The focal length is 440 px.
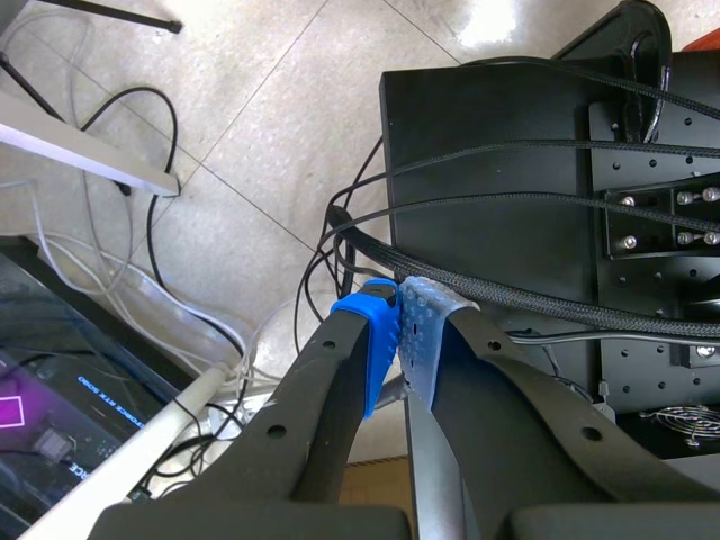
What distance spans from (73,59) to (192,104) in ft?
0.730

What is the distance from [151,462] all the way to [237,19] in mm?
732

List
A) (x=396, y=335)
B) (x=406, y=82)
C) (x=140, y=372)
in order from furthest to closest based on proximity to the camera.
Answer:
(x=140, y=372) > (x=406, y=82) > (x=396, y=335)

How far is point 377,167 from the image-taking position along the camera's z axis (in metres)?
0.809

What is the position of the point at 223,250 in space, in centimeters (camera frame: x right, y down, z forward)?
(-25.8, -5.3, 81.4)

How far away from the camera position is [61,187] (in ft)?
2.605

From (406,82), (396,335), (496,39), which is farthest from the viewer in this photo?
(496,39)

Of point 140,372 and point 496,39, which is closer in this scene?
point 140,372

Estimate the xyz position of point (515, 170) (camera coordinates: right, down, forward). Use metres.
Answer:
(0.119, -0.085, 0.344)

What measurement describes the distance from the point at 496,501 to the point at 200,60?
2.913 feet

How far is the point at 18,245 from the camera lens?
0.758 m

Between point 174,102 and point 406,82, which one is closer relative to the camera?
point 406,82

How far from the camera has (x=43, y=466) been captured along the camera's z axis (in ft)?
2.133

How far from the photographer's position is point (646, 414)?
1.174 feet

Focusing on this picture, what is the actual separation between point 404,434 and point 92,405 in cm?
52.6

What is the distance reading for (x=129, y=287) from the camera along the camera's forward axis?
0.812 metres

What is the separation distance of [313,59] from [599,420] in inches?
33.46

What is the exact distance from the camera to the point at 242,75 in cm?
79.1

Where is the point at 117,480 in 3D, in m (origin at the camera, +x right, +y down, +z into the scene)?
(-0.244, 0.201, 0.434)

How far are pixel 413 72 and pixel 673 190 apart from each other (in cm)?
21.7

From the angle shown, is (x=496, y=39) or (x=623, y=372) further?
(x=496, y=39)

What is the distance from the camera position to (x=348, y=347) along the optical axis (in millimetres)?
86

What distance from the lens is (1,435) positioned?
0.645m
